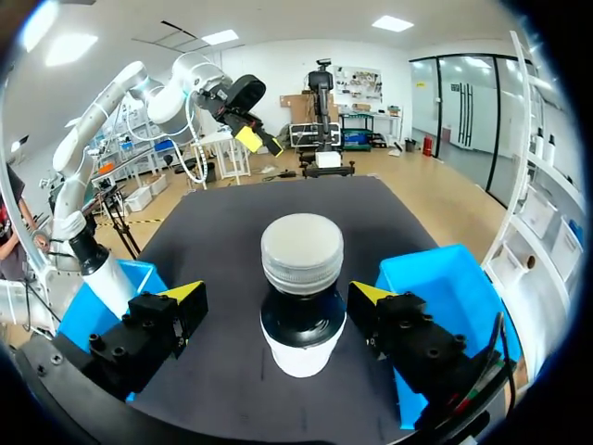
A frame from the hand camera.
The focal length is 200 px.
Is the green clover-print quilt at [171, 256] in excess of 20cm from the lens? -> I don't see a green clover-print quilt.
